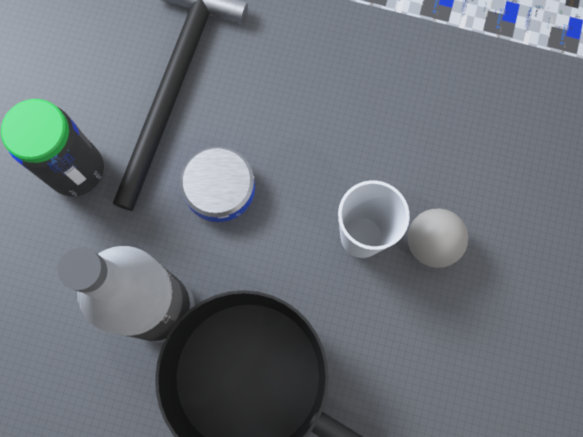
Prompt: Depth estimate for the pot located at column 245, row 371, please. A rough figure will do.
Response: 73 centimeters

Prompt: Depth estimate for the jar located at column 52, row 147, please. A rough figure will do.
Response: 64 centimeters

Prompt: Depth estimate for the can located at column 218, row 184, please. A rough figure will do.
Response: 74 centimeters

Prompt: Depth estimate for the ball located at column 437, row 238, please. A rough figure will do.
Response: 70 centimeters

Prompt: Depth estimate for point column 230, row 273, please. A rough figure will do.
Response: 76 centimeters

